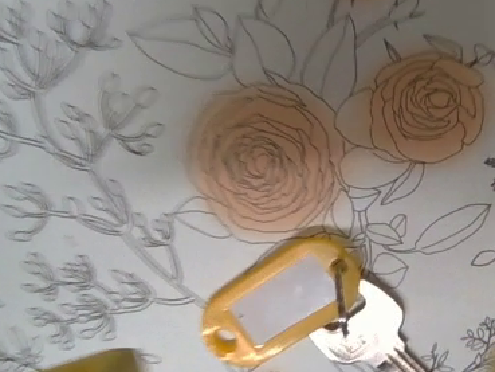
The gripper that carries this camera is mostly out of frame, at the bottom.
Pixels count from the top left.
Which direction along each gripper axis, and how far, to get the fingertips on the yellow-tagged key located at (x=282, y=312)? Left: 0.9 centimeters, then down: 2.1 centimeters, then forward: 4.1 centimeters
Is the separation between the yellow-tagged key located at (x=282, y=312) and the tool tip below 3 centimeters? No
